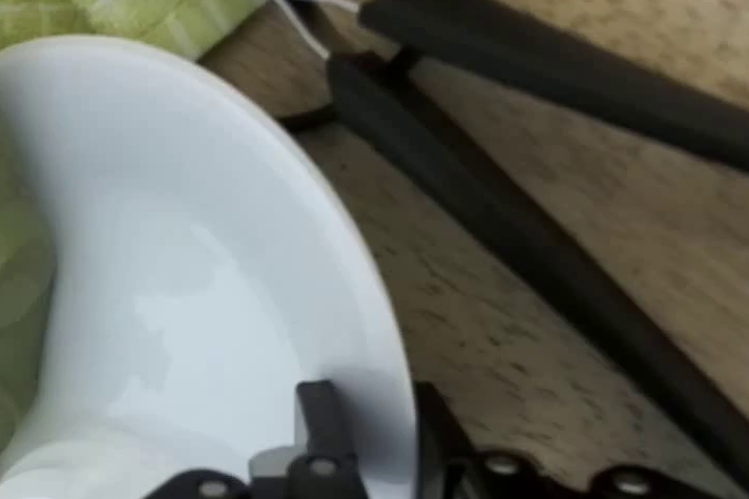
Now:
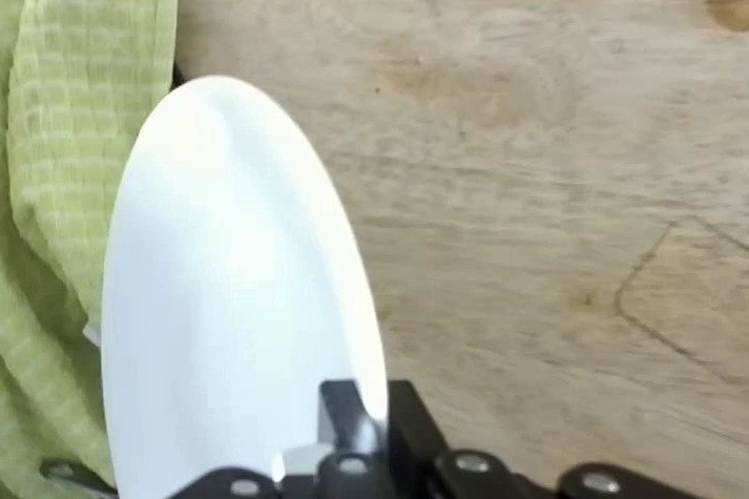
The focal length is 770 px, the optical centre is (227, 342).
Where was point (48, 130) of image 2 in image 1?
out of view
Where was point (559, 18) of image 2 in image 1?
out of view
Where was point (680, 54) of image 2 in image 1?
out of view
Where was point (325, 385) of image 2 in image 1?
moved
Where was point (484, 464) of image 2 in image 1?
on the gripper
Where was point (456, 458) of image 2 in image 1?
on the gripper
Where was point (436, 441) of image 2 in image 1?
on the gripper
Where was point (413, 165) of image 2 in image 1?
out of view
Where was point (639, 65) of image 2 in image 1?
out of view
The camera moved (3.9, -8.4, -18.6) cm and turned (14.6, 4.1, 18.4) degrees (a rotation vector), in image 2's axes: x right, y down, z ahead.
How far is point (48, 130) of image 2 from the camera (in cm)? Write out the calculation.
In image 1: out of view, so can't triangulate
Depth ≈ 29.8 cm
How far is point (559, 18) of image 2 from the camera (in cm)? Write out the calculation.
In image 1: out of view, so can't triangulate
Depth ≈ 27.5 cm
